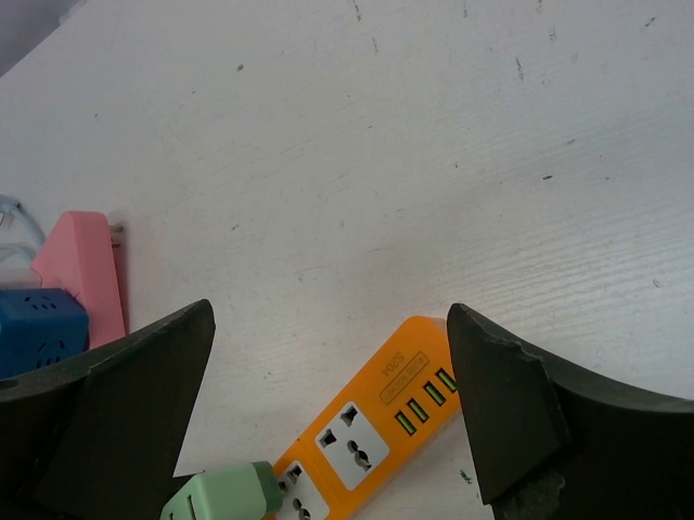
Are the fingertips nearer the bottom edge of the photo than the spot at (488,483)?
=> No.
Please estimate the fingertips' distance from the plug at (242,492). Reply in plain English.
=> Straight-line range from the fingertips to the plug at (242,492): 11.8 cm.
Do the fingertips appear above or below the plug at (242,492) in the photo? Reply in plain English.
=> The fingertips appear above the plug at (242,492) in the photo.
